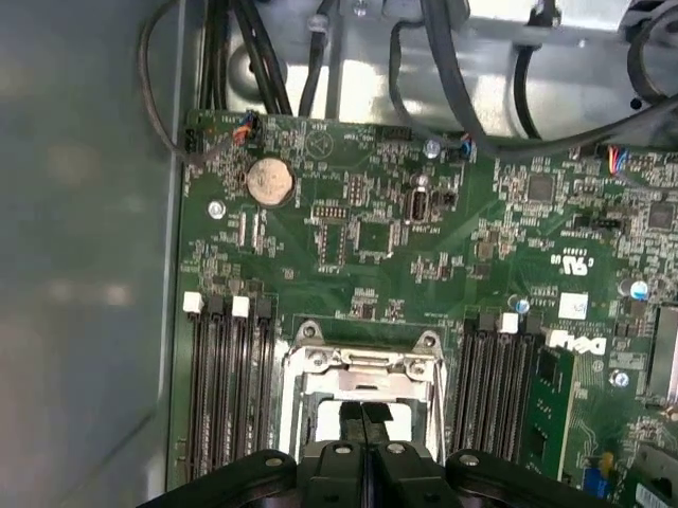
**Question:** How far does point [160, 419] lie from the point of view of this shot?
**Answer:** I'd say 195 mm.

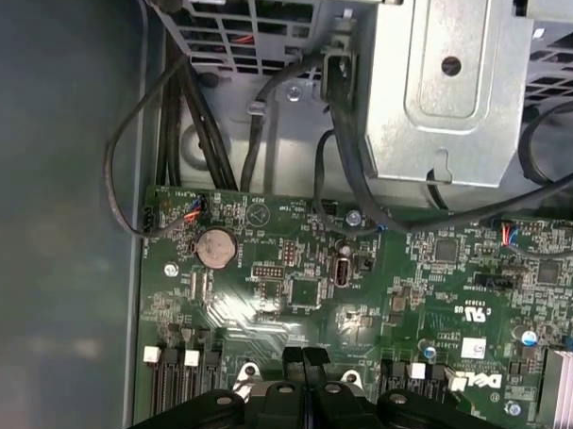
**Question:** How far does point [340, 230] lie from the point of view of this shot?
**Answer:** I'd say 200 mm.

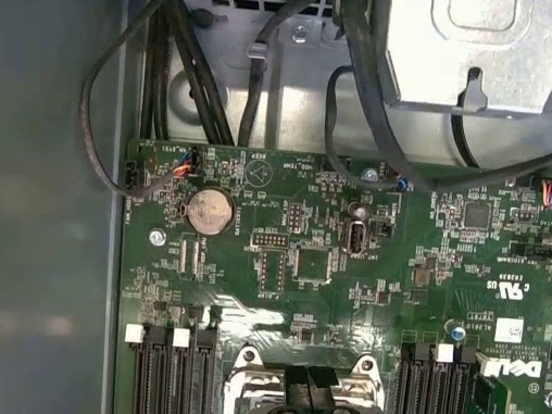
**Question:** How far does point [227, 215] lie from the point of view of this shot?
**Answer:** I'd say 195 mm.

